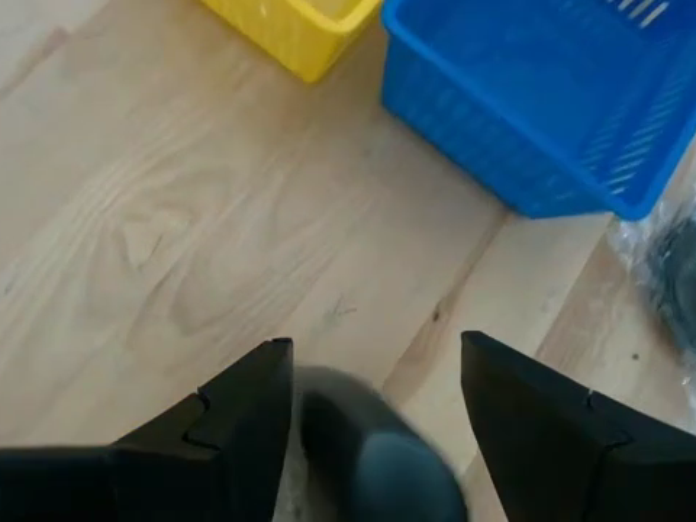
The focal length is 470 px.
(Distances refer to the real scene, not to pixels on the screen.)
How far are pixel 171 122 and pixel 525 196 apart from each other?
0.149 metres

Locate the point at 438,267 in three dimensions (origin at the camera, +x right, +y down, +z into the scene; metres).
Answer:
(0.039, 0.003, 0.205)

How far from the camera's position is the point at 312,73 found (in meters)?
0.193

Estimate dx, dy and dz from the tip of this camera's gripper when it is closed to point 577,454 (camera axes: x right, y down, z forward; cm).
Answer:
(2.5, 0.6, -4.6)

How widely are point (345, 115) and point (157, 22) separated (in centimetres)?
8.9

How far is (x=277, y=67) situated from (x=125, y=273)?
0.108m

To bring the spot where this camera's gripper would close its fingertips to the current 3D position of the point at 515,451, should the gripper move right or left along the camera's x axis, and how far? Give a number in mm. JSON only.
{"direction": "right", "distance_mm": 23}

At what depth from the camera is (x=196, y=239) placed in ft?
0.602

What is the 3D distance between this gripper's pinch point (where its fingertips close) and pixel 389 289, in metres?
0.090

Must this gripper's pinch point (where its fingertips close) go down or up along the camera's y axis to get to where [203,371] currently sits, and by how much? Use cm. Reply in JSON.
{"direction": "down", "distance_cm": 2.2}

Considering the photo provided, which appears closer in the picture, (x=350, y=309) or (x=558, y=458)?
(x=558, y=458)

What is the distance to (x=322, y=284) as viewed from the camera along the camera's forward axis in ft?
0.631

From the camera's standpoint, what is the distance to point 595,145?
8.70 inches

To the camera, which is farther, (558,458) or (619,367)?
(619,367)

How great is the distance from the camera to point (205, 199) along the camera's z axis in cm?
18.7

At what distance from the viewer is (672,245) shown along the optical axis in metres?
0.222

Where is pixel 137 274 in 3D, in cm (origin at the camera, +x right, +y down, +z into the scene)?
(-8.1, 0.5, 17.6)

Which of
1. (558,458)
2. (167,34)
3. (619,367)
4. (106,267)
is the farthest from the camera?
(619,367)

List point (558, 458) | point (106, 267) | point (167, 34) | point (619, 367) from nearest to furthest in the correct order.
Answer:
point (558, 458)
point (106, 267)
point (167, 34)
point (619, 367)

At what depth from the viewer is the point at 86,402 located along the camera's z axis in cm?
16.4

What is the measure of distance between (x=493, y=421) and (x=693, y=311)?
0.180m

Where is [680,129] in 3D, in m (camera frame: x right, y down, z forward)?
(0.121, -0.048, 0.174)

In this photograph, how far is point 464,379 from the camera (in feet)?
0.336

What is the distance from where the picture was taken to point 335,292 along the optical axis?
193 mm

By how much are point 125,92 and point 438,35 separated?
143 mm

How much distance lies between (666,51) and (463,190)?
12.4cm

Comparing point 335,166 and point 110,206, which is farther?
point 335,166
